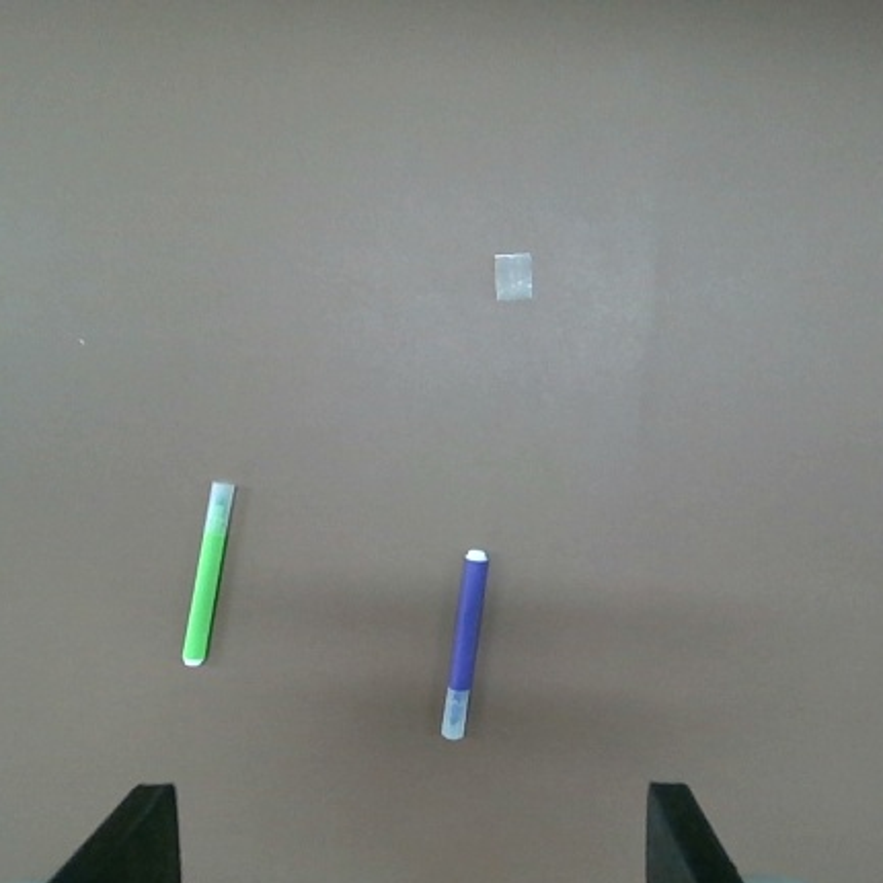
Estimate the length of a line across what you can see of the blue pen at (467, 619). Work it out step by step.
Physical size: about 13.4 cm
Opposite edges: (452, 740), (477, 550)
Apparent size = sqrt((477 - 452)^2 + (740 - 550)^2) = 192 px
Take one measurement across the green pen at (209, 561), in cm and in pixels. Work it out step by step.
Physical size: about 13.2 cm
Opposite edges: (192, 666), (223, 484)
Apparent size = sqrt((223 - 192)^2 + (666 - 484)^2) = 185 px
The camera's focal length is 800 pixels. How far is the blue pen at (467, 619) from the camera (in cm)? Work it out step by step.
Distance from the camera = focal length * physical size / apparent size = 800 * 13.4 / 192 = 55.8 cm
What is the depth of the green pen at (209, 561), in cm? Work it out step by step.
Distance from the camera = focal length * physical size / apparent size = 800 * 13.2 / 185 = 57.1 cm
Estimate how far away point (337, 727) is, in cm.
56.6
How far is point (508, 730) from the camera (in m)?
0.556
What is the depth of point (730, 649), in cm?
53.8
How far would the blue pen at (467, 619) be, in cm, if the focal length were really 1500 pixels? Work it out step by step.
Distance from the camera = focal length * physical size / apparent size = 1500 * 13.4 / 192 = 104.7 cm
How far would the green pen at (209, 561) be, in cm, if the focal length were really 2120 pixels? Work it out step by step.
Distance from the camera = focal length * physical size / apparent size = 2120 * 13.2 / 185 = 151.3 cm
